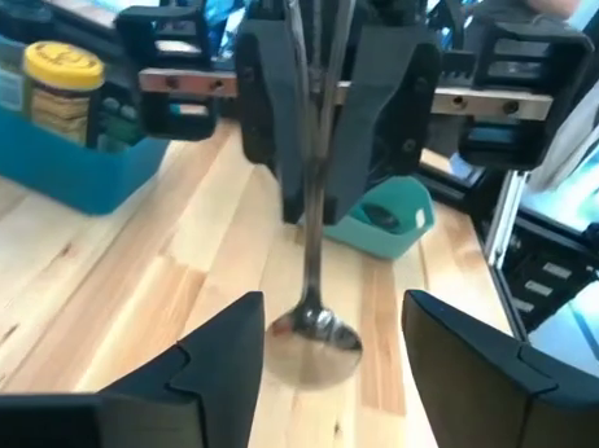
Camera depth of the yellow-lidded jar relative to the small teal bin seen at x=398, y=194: closer.
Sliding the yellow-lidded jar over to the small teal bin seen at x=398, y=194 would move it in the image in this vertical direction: down.
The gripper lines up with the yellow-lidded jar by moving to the left.
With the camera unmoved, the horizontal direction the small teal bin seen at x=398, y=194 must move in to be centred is left.
